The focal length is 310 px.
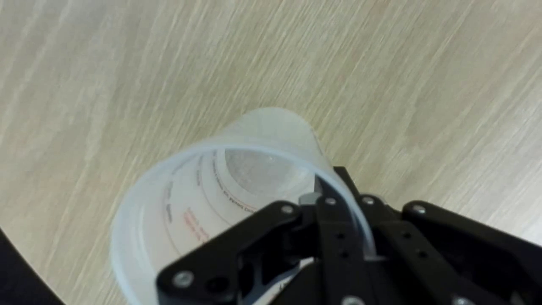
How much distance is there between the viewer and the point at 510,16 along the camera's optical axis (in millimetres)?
202

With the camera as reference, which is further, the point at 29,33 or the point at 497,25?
the point at 497,25

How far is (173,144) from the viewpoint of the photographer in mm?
206

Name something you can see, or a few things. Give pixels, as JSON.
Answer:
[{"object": "translucent whitish cup", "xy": [191, 198]}]

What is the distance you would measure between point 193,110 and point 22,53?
0.335 feet

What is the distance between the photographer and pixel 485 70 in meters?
0.212

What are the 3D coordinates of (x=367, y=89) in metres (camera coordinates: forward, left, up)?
(0.209, -0.063, 0.043)

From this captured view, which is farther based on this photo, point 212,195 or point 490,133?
point 490,133

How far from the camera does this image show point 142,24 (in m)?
0.184

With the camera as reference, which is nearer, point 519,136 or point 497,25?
point 497,25

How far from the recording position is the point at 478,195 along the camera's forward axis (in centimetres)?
24.0

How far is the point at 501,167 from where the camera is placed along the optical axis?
0.235m

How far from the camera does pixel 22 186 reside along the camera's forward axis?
0.203 meters

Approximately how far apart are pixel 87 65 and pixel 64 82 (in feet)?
0.061

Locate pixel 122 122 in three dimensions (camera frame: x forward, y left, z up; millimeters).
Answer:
(199, 97, 20)

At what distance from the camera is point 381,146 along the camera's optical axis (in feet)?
0.727

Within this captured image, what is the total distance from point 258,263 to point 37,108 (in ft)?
0.584

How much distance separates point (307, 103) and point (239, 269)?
137 mm
